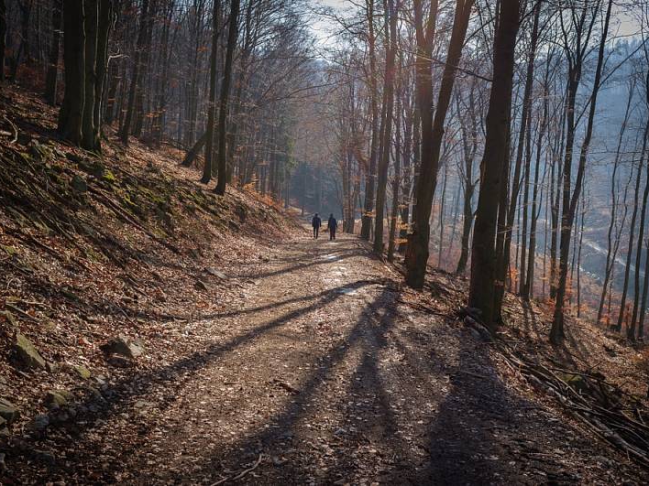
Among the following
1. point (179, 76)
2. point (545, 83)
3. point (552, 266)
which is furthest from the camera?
point (179, 76)

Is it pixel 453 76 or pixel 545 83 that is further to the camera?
pixel 545 83

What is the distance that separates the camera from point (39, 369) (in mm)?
4123

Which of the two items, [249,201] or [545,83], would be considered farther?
[249,201]

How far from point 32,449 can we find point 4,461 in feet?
0.81

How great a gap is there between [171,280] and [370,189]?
17639mm

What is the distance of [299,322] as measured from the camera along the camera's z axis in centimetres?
829

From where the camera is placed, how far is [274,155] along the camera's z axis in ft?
139

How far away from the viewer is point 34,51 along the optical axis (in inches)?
1364

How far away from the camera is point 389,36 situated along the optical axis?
17.3 m

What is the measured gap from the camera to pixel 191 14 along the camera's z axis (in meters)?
30.0

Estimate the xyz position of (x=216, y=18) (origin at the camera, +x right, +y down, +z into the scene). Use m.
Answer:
(-4.90, -10.20, 19.28)

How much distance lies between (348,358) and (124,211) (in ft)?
22.9

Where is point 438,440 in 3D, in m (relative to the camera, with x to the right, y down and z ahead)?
(1.16, 2.01, 4.37)

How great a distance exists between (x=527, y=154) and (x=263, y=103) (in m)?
12.9

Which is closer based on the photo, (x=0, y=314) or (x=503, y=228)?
(x=0, y=314)

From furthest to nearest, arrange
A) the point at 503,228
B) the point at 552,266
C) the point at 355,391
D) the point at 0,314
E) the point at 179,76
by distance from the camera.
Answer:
the point at 179,76
the point at 552,266
the point at 503,228
the point at 355,391
the point at 0,314

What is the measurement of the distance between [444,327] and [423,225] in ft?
12.5

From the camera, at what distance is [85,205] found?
9063 millimetres

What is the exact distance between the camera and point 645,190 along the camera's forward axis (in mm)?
22410

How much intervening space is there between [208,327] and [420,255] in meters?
7.00

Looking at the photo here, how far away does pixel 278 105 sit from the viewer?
39775 mm

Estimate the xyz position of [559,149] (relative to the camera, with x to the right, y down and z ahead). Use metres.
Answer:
(12.47, -4.96, 23.02)
